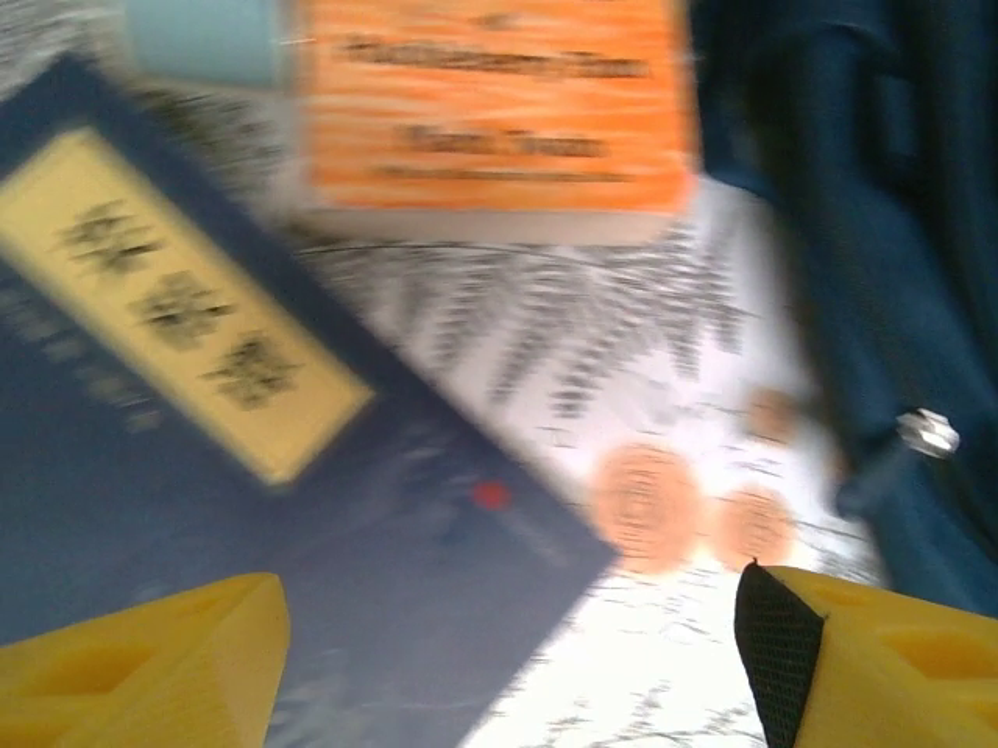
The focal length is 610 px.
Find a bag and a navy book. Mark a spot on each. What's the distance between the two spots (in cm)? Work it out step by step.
Bag: at (864, 100), depth ~ 17.7 cm
Navy book: at (206, 424), depth ~ 14.2 cm
Difference across the image ~ 19.9 cm
Depth difference = 17.7 - 14.2 = 3.5 cm
Distance = sqrt(difference across the image**2 + depth difference**2) = sqrt(19.9**2 + 3.5**2) = 20.2 cm
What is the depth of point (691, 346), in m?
0.199
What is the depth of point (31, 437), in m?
0.134
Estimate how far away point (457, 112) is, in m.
0.161
